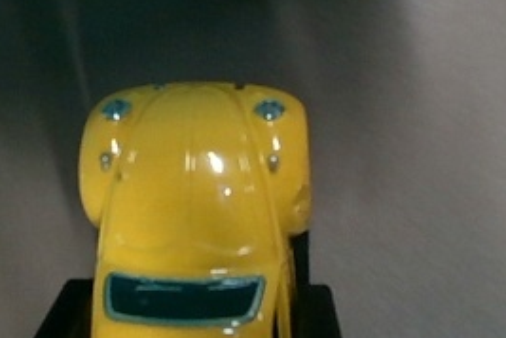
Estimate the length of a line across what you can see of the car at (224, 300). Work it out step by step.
True size ~ 4.2 cm
Opposite edges: (93, 300), (300, 300)
Apparent size = 300 - 93 = 207 px
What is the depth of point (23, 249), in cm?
19.3
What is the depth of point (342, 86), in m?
0.182
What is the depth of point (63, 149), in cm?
19.0
